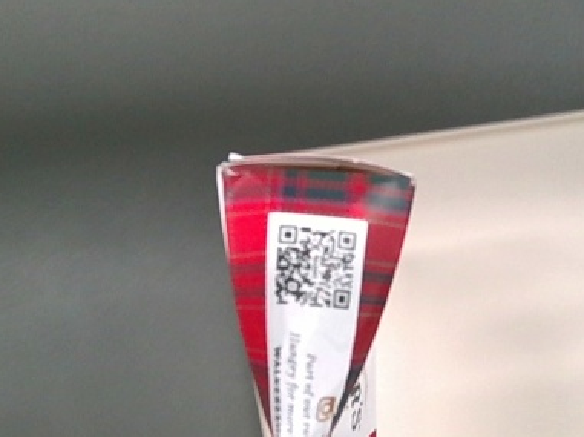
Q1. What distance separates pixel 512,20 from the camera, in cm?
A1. 45.2 centimetres

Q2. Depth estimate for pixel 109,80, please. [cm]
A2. 45.5 centimetres

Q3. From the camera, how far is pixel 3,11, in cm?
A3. 46.0 centimetres

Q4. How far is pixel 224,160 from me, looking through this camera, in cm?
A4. 44.9 centimetres

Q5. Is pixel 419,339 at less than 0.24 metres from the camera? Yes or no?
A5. no

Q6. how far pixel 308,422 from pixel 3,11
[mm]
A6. 444 millimetres

